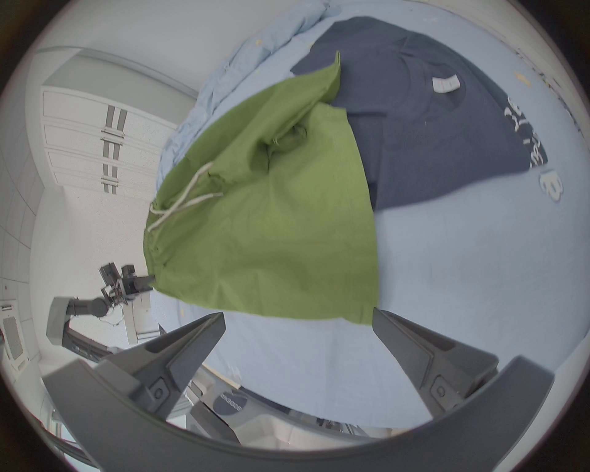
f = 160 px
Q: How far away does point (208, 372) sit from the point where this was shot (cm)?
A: 32.1
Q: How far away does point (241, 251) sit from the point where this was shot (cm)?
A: 24.6
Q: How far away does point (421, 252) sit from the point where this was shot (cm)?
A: 12.1
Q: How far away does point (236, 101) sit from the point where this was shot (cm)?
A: 39.5
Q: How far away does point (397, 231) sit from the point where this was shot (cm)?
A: 13.5
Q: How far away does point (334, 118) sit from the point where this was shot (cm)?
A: 15.9
